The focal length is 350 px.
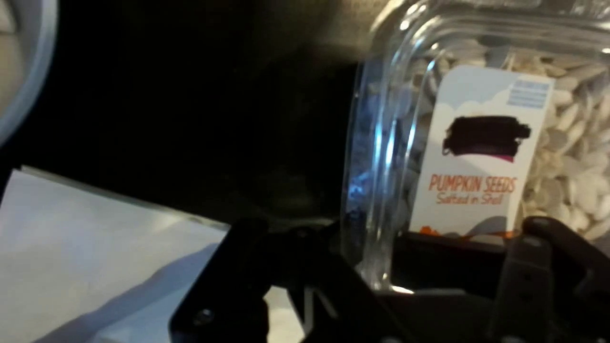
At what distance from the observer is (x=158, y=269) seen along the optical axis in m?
0.18

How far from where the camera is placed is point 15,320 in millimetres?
162

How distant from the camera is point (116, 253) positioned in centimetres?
16.8

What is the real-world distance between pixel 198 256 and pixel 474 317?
5.35 inches

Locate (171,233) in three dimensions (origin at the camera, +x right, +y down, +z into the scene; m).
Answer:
(-0.067, 0.030, 0.173)

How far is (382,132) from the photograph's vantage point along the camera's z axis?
0.401ft

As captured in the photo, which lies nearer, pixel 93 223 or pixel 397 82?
pixel 397 82

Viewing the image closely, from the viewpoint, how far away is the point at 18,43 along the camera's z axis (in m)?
0.12

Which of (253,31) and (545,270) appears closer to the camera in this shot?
(545,270)

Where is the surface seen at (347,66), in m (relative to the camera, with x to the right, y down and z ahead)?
(0.021, -0.054, 0.177)

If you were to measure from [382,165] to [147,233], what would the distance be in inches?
4.66

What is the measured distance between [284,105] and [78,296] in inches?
5.36

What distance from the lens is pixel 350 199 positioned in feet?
0.45

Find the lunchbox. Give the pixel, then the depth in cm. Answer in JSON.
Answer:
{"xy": [476, 157], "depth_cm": 12.4}

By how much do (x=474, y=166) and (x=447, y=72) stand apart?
1.38 inches

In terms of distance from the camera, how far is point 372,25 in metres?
0.17

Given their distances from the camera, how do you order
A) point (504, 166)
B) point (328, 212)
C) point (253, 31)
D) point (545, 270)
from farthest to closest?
point (328, 212) → point (253, 31) → point (504, 166) → point (545, 270)

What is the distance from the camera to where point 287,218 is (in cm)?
19.1
